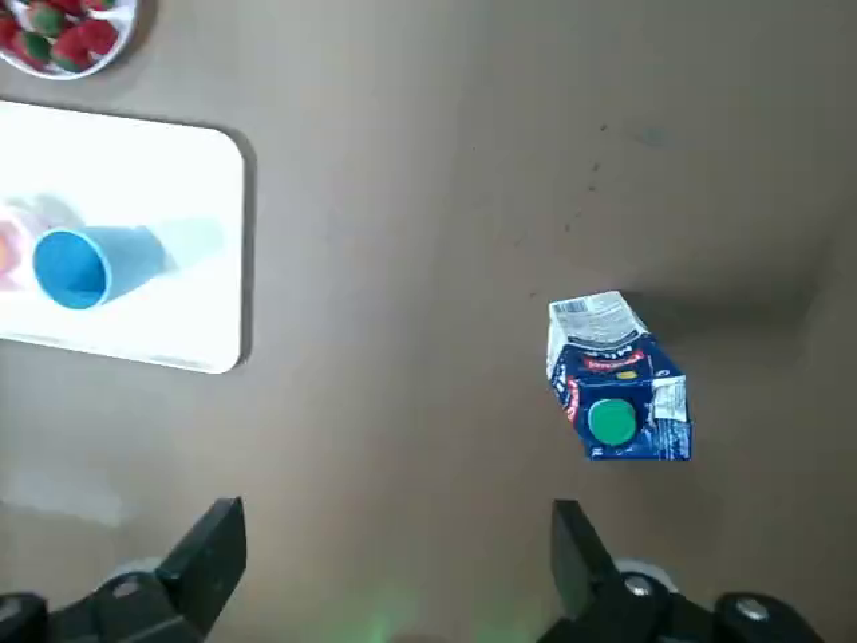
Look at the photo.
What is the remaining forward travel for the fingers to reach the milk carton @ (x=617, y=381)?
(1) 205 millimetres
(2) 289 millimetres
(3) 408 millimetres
(1)
